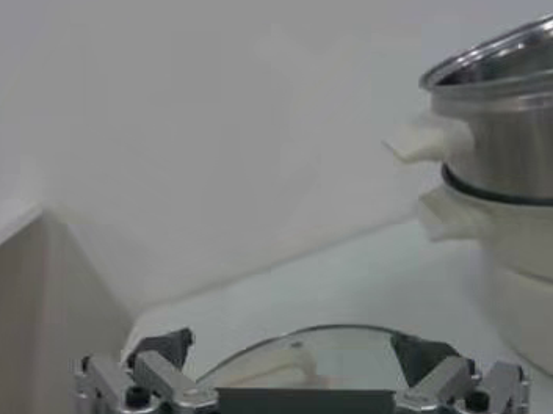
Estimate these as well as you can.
| the handle near (433, 138) breadth | 5.9 cm |
